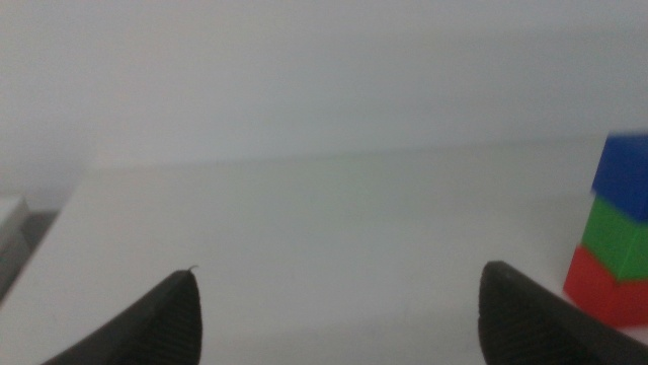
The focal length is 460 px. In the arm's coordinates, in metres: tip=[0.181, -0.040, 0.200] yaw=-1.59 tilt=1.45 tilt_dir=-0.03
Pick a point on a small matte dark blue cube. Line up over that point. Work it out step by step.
Small matte dark blue cube: at (620, 186)
Spot straight below the gripper: below the image
Error right in the image ~ 0.204 m
Error up in the image ~ 0.184 m
Image right, in the arm's axes = (cos(yaw), sin(yaw)) = (cos(-1.59), sin(-1.59)) = (-0.019, -1.000)
Image up, in the arm's axes = (-sin(yaw), cos(yaw)) = (1.000, -0.019)
Move = error right * image right + error up * image up = 0.204 * (-0.019, -1.000) + 0.184 * (1.000, -0.019) = (0.180, -0.207) m
Goal = tip + move = (0.181, -0.040) + (0.180, -0.207) = (0.361, -0.247) m
Length of the move = sqrt(0.180**2 + (-0.207)**2) = 0.274 m
Lined up already (within 0.02 m)? 0.274 >= 0.02, so no
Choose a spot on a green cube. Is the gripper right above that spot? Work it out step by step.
Green cube: at (615, 236)
Spot straight below the gripper: below the image
Error right in the image ~ 0.207 m
Error up in the image ~ 0.175 m
Image right, in the arm's axes = (cos(yaw), sin(yaw)) = (cos(-1.59), sin(-1.59)) = (-0.019, -1.000)
Image up, in the arm's axes = (-sin(yaw), cos(yaw)) = (1.000, -0.019)
Move = error right * image right + error up * image up = 0.207 * (-0.019, -1.000) + 0.175 * (1.000, -0.019) = (0.171, -0.210) m
Goal = tip + move = (0.181, -0.040) + (0.171, -0.210) = (0.352, -0.250) m
Length of the move = sqrt(0.171**2 + (-0.210)**2) = 0.271 m
Lined up (within 0.02 m)? 0.271 >= 0.02, so no
